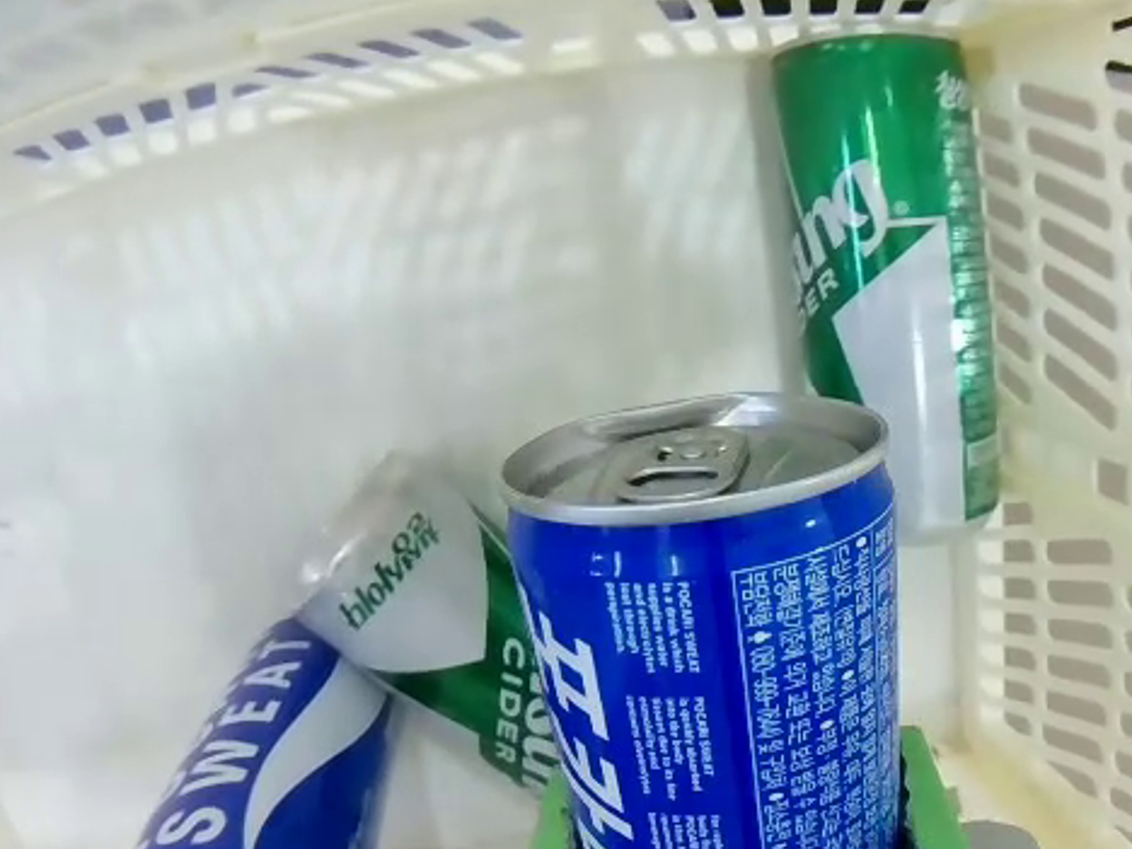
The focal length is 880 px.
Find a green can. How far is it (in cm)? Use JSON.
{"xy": [891, 252], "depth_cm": 20.4}
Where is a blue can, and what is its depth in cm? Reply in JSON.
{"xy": [724, 690], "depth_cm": 10.1}
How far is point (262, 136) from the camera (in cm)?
20.4
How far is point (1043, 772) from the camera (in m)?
0.251
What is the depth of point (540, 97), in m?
0.216
